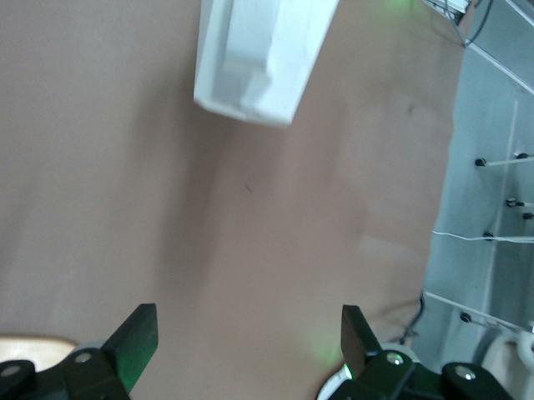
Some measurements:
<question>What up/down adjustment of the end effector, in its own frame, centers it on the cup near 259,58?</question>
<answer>135 millimeters up</answer>
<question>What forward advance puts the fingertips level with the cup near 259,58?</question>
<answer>10 millimeters</answer>
